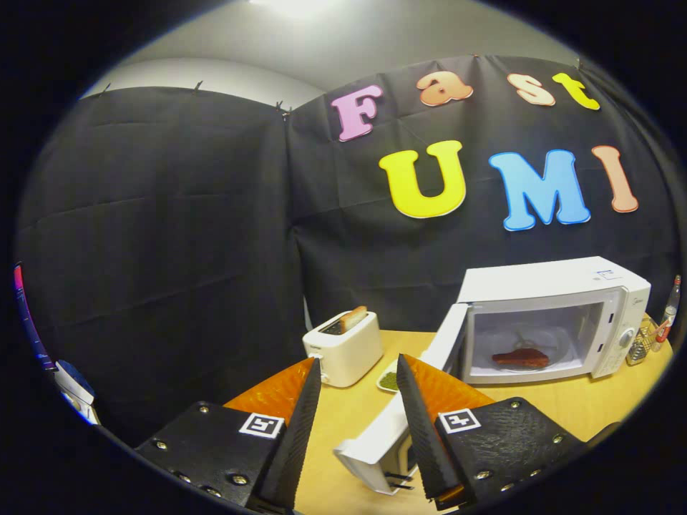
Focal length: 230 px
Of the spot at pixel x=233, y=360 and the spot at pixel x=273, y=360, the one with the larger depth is the spot at pixel x=273, y=360.
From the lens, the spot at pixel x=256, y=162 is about 85.5 centimeters away.
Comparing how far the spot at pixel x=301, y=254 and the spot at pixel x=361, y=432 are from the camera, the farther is the spot at pixel x=301, y=254.
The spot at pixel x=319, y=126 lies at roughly 92.0 centimeters from the camera.
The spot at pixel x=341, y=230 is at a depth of 91.6 centimeters.
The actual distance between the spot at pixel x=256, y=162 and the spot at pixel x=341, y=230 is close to 49.0 centimeters.
